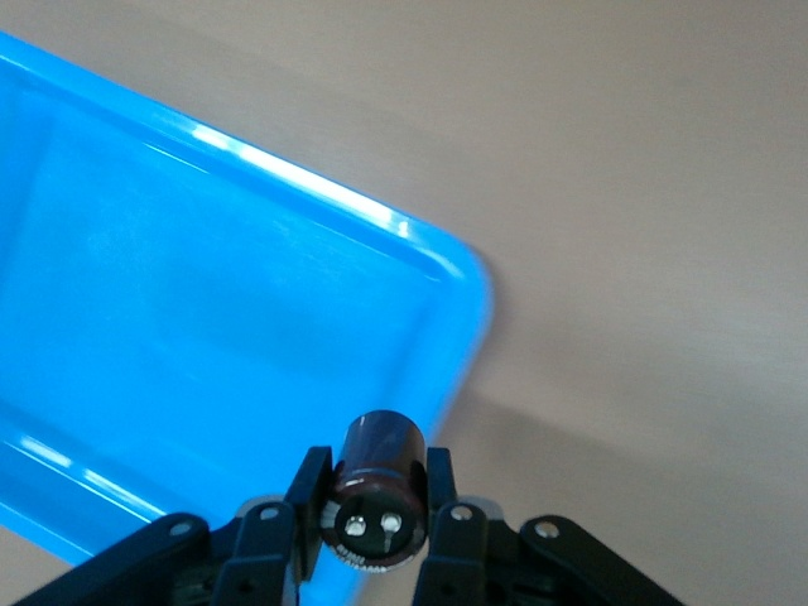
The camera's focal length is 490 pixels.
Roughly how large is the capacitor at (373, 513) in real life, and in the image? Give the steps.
True size ≈ 5.0 cm
Endpoints: (373, 412), (373, 571)
Size in pixels = 571 - 412 = 159 px
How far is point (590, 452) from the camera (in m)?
0.26
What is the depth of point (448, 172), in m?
0.26
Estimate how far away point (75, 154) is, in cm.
28.8
